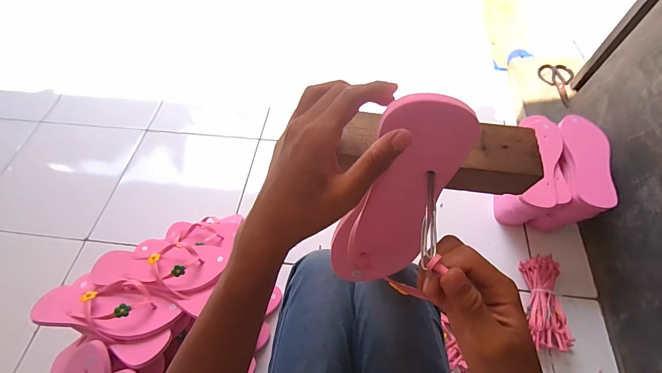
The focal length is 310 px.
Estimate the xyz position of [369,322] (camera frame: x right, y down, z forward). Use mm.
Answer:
(54, 190, 440)

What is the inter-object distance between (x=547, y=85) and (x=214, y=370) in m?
1.17

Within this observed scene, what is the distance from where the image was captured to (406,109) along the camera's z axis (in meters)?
0.24

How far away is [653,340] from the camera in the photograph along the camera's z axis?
0.60m

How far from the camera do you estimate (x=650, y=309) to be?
612 mm

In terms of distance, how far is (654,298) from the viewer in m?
0.61

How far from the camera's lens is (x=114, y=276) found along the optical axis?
58.1 cm

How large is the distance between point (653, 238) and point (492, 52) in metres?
1.01

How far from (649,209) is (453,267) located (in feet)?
2.31

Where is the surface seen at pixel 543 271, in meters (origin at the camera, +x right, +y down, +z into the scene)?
(0.488, 0.194, 0.721)

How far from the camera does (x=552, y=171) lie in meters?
0.68

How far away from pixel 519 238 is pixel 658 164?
1.014ft

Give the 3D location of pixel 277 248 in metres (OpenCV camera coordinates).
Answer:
(-0.041, 0.048, 0.240)

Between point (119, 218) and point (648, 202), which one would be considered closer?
point (648, 202)

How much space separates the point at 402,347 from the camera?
16.55 inches

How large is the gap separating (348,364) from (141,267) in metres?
0.44

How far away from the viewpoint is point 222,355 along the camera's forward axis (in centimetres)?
27.2

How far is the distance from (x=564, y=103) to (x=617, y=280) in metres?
0.52

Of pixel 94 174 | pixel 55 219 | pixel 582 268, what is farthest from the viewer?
pixel 94 174

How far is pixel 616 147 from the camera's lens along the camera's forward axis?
29.20 inches

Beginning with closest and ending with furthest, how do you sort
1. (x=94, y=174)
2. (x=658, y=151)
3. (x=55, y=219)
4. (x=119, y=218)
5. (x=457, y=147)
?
(x=457, y=147) < (x=658, y=151) < (x=119, y=218) < (x=55, y=219) < (x=94, y=174)

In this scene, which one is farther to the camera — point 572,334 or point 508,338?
point 572,334

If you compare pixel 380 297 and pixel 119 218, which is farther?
pixel 119 218
